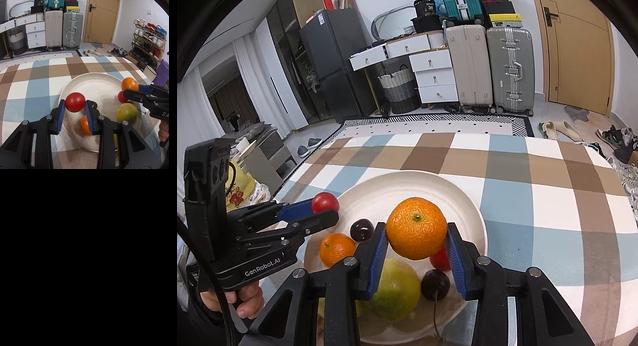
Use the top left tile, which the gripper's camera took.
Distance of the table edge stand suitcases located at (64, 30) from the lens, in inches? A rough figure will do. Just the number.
49
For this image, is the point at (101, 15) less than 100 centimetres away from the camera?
no
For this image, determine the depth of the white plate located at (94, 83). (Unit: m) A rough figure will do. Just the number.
0.26
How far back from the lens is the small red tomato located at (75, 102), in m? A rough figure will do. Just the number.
0.10
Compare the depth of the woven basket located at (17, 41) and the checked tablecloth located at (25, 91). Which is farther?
woven basket
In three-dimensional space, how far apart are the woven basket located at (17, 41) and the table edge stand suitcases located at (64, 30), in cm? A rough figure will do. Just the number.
103
